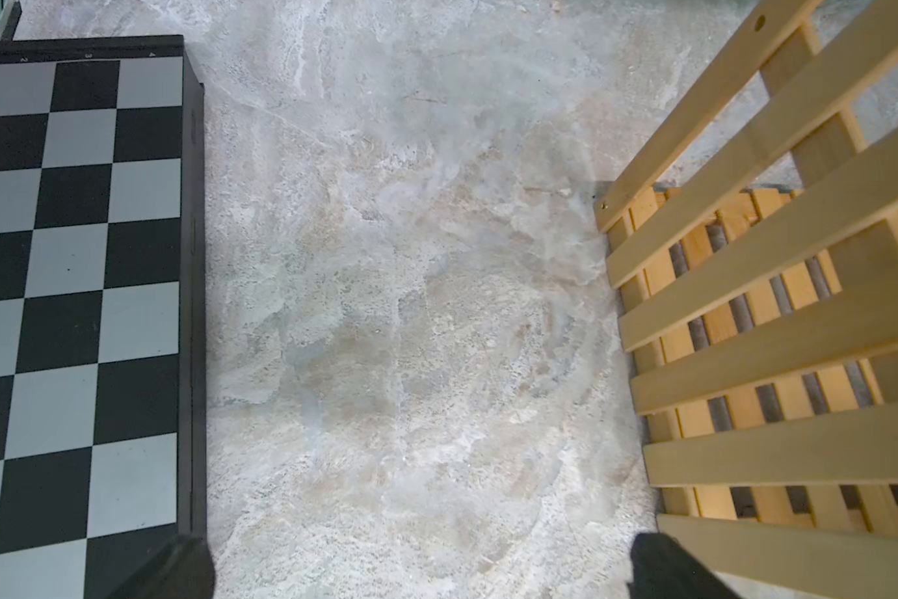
Operator: Measure the sideways offset of the chessboard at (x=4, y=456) from the jaws. Answer in cm. Tell me briefly.
Robot: Best guess: 18.0 centimetres left.
Operator: The chessboard: how far in front of the fingers, along the direction the hand points (cm)? Tell me briefly.
Robot: 8.0 centimetres forward.
